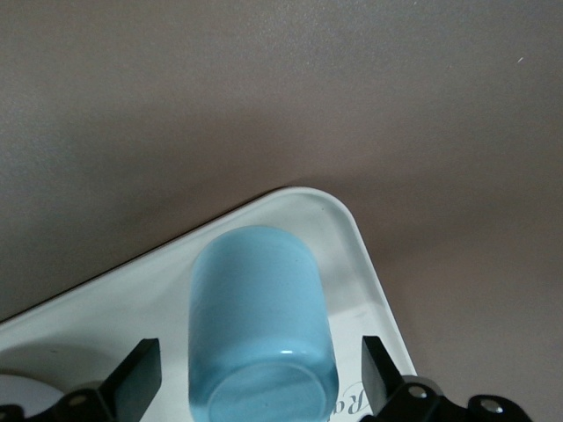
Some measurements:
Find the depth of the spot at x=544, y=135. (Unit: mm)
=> 197 mm.
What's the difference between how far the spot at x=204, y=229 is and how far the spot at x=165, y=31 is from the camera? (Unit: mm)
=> 33 mm.
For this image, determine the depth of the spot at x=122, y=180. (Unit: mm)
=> 174 mm.
